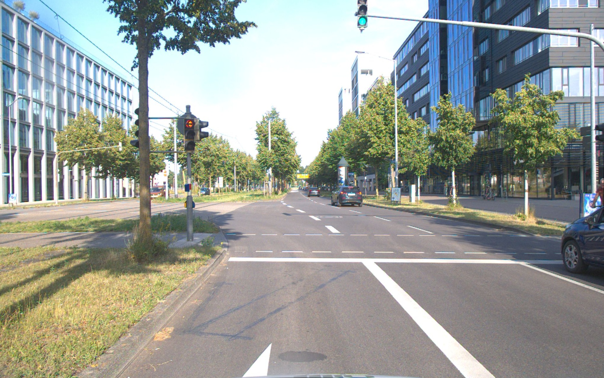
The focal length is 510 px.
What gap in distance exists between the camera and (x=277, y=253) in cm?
1153

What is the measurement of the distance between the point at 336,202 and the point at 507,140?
1884 centimetres

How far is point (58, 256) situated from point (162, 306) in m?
5.71

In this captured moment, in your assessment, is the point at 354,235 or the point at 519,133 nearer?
the point at 354,235

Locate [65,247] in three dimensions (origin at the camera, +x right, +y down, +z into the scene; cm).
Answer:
(-570, 137, 1198)

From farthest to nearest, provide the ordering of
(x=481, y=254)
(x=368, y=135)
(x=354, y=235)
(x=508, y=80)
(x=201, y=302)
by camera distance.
(x=508, y=80) → (x=368, y=135) → (x=354, y=235) → (x=481, y=254) → (x=201, y=302)

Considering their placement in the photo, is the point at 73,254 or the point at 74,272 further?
the point at 73,254

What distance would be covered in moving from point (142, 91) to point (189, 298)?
4.57 m

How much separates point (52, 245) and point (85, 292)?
22.1ft

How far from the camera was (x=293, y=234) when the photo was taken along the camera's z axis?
619 inches

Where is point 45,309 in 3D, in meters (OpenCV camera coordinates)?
(-2.84, 1.27, 5.50)

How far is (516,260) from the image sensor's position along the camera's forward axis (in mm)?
10575

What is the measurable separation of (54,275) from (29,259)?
2.85 m

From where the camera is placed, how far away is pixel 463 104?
2811cm

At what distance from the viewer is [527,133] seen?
754 inches

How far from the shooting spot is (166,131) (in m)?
65.3

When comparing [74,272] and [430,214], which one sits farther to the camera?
[430,214]

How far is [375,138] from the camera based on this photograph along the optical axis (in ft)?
145

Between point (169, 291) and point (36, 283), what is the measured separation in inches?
96.8

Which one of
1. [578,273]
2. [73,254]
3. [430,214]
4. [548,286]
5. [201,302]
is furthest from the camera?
[430,214]

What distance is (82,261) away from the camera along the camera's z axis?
375 inches

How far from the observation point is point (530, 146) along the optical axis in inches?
764

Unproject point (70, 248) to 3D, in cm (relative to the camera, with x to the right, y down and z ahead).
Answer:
(-545, 138, 1173)
